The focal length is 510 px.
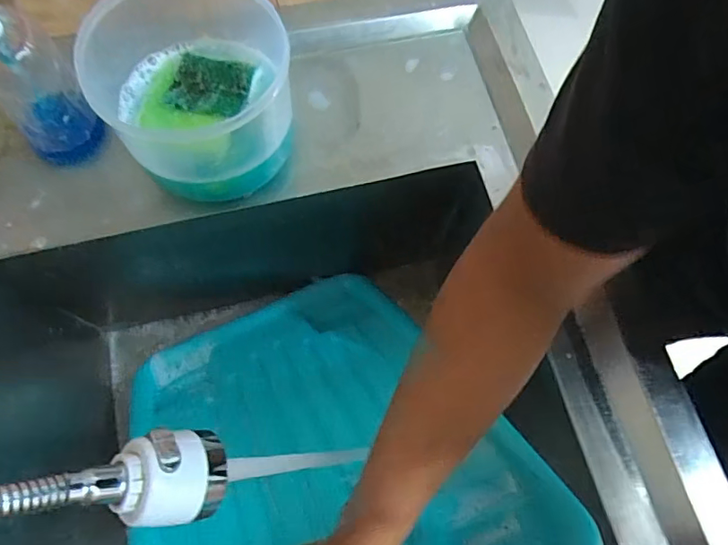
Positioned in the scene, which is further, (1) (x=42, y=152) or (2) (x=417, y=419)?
(1) (x=42, y=152)

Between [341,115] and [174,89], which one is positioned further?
[341,115]

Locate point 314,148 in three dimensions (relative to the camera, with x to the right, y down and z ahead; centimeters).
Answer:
(-5.2, -13.1, 53.4)

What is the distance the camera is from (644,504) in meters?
0.424

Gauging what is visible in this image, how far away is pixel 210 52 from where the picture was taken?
1.638 feet

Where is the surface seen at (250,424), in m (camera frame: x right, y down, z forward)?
(-0.126, 0.169, 0.564)

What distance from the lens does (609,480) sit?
1.436 feet

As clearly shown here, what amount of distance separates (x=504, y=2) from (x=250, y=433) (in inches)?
22.06

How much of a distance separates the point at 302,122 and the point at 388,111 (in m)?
0.098

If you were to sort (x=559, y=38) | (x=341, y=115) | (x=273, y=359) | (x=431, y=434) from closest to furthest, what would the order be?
1. (x=431, y=434)
2. (x=341, y=115)
3. (x=273, y=359)
4. (x=559, y=38)

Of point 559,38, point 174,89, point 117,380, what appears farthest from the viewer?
point 559,38

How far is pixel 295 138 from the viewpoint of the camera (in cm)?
53.2

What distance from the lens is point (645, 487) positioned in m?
0.429

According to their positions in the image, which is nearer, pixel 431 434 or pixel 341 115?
pixel 431 434

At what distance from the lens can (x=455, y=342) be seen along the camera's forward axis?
344 mm

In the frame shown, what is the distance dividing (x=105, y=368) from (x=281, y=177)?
1.387ft

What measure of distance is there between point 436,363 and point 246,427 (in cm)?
30.0

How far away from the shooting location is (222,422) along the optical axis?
57.7 centimetres

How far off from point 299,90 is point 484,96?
20.5 cm

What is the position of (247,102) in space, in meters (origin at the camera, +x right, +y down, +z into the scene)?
(-0.110, -0.159, 0.476)

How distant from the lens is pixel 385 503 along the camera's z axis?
1.158ft

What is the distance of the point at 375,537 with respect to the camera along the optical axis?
0.351 metres

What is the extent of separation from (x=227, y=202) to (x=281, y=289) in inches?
10.99
